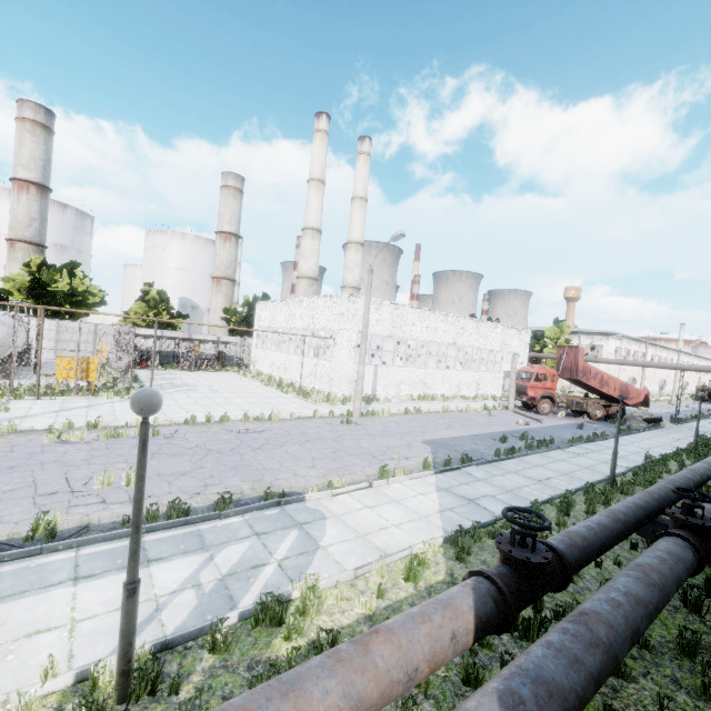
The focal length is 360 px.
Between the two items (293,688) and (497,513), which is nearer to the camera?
(293,688)

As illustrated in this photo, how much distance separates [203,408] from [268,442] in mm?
6914

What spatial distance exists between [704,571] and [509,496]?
434 centimetres

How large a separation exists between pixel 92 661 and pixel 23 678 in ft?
2.12

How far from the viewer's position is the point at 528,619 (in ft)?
17.6

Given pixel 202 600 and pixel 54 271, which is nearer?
pixel 202 600

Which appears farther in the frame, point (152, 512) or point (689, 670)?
point (152, 512)

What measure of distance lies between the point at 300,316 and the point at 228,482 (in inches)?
911

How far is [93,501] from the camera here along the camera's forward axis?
809 centimetres

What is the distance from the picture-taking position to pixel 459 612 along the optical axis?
4.06 metres

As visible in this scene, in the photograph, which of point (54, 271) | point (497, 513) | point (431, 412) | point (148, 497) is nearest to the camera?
point (148, 497)

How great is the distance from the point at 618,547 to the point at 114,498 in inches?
471

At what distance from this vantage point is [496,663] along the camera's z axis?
489 centimetres

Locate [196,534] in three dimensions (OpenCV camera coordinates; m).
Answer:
(-3.25, 3.66, 7.25)

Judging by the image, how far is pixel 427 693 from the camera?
167 inches

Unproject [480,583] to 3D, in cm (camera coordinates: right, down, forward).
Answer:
(160, 291, 454)

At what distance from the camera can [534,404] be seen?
98.4ft

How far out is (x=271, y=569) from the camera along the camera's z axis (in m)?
6.41

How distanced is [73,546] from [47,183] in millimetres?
87987

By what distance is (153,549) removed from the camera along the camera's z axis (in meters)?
6.64

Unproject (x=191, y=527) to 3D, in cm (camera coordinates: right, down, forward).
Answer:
(-347, 363, 752)

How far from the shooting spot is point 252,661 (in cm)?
456

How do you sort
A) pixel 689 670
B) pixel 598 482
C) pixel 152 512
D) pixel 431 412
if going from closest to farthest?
1. pixel 689 670
2. pixel 152 512
3. pixel 598 482
4. pixel 431 412
